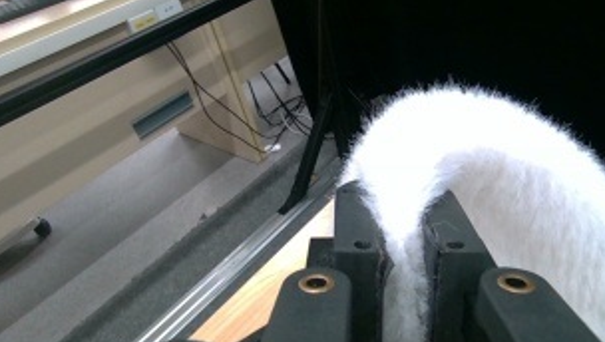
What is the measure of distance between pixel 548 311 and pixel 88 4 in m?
1.395

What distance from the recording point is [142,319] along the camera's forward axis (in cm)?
129.0

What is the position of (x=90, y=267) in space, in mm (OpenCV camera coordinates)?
(-707, 327, 1511)

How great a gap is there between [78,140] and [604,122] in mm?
1498

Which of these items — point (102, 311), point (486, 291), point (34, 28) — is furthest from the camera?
point (102, 311)

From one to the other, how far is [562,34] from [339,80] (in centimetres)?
66.5

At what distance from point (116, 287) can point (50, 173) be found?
0.406 m

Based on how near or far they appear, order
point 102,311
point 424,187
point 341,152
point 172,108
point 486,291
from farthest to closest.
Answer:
point 341,152 → point 172,108 → point 102,311 → point 424,187 → point 486,291

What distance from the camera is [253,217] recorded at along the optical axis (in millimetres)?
1528

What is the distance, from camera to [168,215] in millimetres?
1635

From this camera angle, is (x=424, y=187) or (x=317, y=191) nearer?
(x=424, y=187)

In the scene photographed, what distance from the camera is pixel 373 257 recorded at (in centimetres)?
7.7

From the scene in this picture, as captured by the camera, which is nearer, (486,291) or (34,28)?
(486,291)

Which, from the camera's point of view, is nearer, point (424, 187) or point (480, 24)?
point (424, 187)

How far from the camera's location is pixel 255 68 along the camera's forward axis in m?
1.687

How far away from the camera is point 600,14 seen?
1.013 metres

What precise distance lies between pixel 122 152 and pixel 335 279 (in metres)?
1.425

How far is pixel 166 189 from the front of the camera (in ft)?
5.798

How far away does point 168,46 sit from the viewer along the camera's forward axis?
1.380m

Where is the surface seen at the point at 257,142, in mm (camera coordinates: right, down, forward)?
(-172, -113, 1749)

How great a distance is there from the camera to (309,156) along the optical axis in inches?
57.64

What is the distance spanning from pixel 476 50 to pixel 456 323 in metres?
1.388

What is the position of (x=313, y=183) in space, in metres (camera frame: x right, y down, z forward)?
(0.044, 0.049, 1.608)
